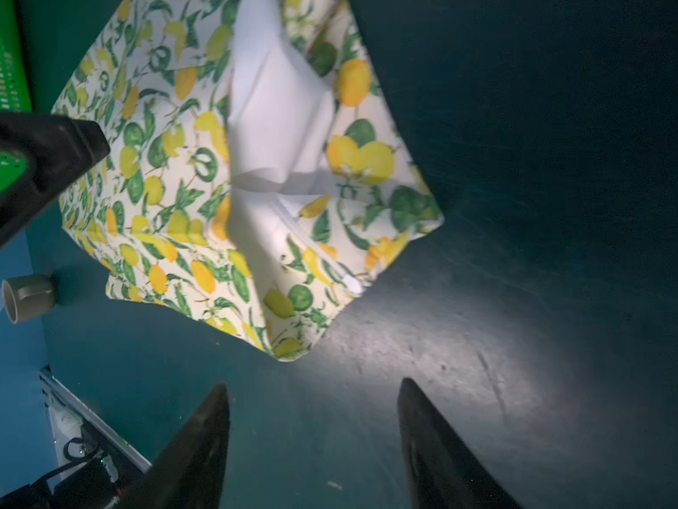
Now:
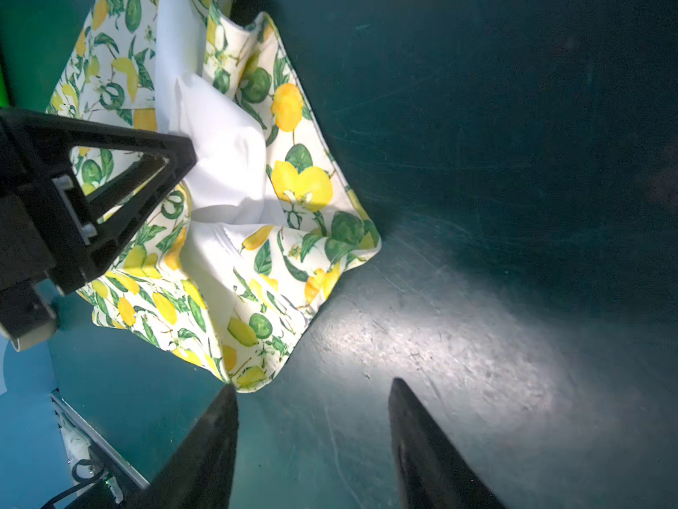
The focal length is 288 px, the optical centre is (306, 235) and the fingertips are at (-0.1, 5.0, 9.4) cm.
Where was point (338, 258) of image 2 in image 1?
[406, 226]
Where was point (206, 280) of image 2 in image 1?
[252, 249]
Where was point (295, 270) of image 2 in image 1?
[356, 238]
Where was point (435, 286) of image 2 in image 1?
[493, 260]
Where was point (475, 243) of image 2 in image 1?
[538, 220]
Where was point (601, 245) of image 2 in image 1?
[669, 224]
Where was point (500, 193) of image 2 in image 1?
[568, 173]
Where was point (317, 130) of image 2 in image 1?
[384, 106]
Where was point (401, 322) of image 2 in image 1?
[453, 295]
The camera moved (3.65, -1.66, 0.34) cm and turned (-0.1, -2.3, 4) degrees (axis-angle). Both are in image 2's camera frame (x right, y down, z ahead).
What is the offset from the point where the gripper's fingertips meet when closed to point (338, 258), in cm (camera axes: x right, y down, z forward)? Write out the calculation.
In image 1: (406, 226)
Lens distortion: small
Corrected for the turn = (406, 226) rotated by (0.1, 2.3, -4) degrees = (418, 218)
Disparity in x = 418 - 338 = 80 px
Pixels from centre = 418 - 306 = 112 px
Depth = (focal length * move right - pixels from centre * move ahead) / disparity = (288 * 3.65 - 112 * 0.34) / 80 = (1051.2 - 38.08) / 80 = 1013.12 / 80 = 12.7 cm
Right of the camera = (x - centre x) * depth / focal length = (338 - 306) * 12.7 / 288 = 1.4 cm
Down from the camera = (y - centre y) * depth / focal length = (258 - 235) * 12.7 / 288 = 1.0 cm
From the fingertips = (right, down, depth) - fingertips = (1.4, 1.0, 12.7) - (-0.1, 5.0, 9.4) = (1.5, -4.0, 3.3) cm
Between the fingers? no
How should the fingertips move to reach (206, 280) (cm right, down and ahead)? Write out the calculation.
In image 1: (252, 249)
Lens distortion: small
Corrected for the turn = (252, 249) rotated by (0.1, 2.3, -4) degrees = (265, 252)
Disparity in x = 265 - 206 = 59 px
Pixels from centre = 265 - 306 = -41 px
Depth = (focal length * move right - pixels from centre * move ahead) / disparity = (288 * 3.65 - (-41) * 0.34) / 59 = (1051.2 - (-13.94)) / 59 = 1065.14 / 59 = 18.1 cm
Right of the camera: about -6.2 cm
Down from the camera: about 2.6 cm
From the fingertips = (right, down, depth) - fingertips = (-6.2, 2.6, 18.1) - (-0.1, 5.0, 9.4) = (-6.1, -2.4, 8.7) cm
Between the fingers? no
